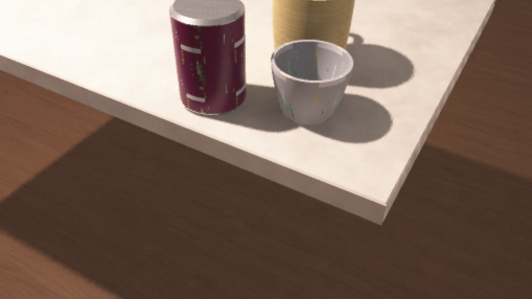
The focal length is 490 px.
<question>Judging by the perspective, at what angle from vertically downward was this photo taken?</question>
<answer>49 deg.</answer>
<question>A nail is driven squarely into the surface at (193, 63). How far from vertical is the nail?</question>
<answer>90 deg.</answer>
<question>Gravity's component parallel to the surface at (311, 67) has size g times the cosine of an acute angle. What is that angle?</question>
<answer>13 deg.</answer>
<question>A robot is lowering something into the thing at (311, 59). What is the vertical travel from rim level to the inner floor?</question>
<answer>5.4 centimeters.</answer>
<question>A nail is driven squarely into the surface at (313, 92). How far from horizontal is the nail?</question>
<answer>7 deg.</answer>
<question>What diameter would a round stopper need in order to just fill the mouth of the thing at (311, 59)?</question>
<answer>7.7 centimeters.</answer>
